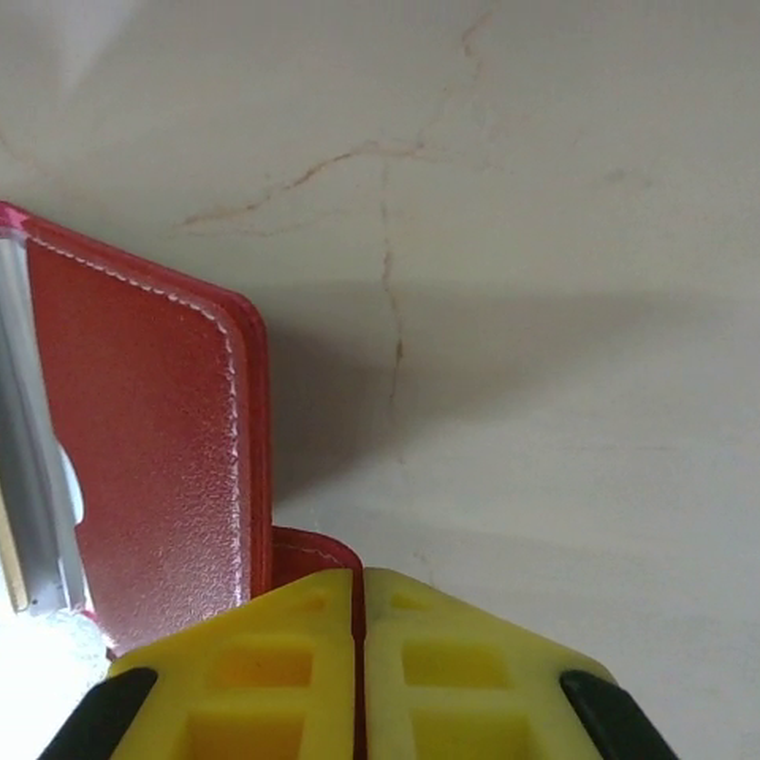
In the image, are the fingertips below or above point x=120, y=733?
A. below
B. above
B
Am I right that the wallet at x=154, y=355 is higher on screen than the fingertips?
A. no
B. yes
B
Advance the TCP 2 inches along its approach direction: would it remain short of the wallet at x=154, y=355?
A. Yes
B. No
B
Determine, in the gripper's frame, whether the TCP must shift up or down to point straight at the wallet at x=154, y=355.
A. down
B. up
B
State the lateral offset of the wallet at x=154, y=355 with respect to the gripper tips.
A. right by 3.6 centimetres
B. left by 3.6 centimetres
B
